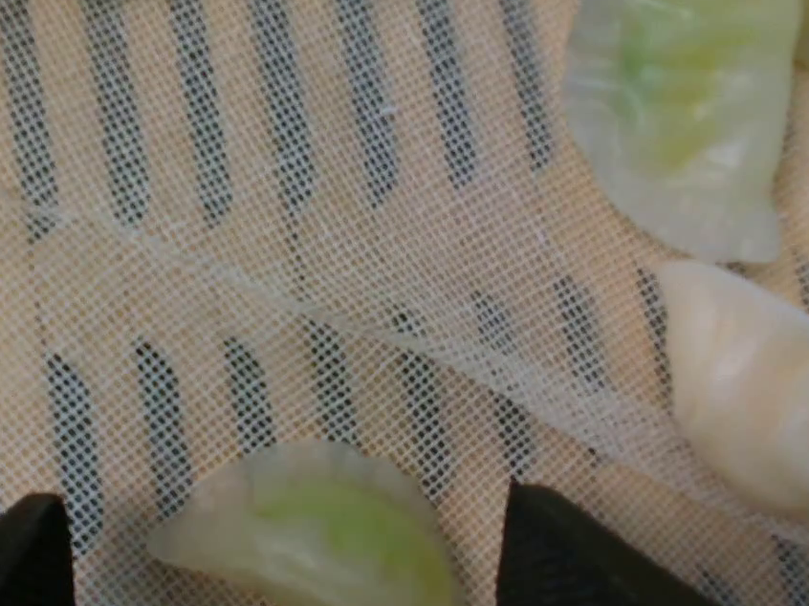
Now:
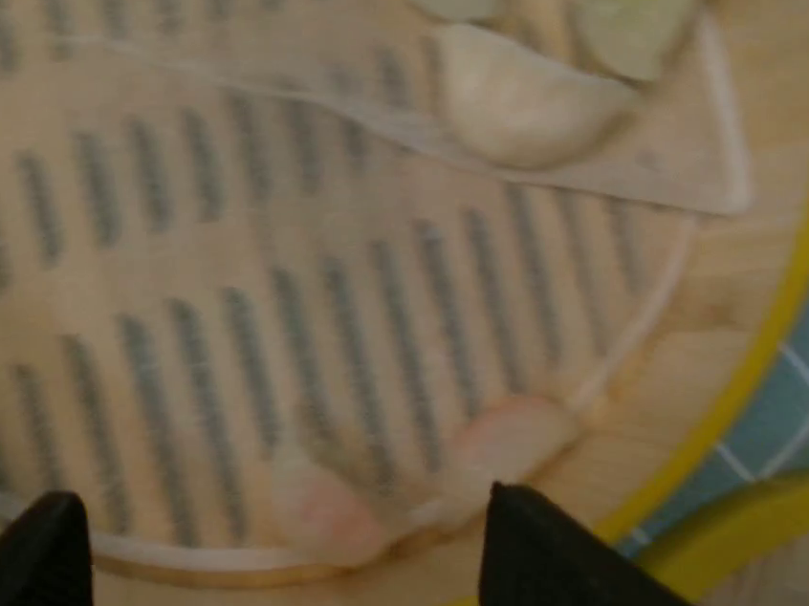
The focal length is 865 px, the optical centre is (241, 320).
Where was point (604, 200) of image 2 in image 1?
out of view
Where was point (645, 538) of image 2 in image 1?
out of view
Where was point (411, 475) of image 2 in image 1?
out of view
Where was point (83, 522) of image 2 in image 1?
on the gripper
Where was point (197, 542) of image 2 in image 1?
out of view
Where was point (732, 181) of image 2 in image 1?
out of view
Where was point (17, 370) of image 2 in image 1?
out of view
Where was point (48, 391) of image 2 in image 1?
out of view
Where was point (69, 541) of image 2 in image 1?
on the gripper
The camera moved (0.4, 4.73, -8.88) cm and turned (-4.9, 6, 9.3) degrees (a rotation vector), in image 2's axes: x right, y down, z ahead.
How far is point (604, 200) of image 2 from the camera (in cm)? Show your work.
Same point in image 1: out of view, so can't triangulate
Depth ≈ 24.3 cm
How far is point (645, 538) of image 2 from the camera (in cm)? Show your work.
Same point in image 1: out of view, so can't triangulate
Depth ≈ 27.5 cm
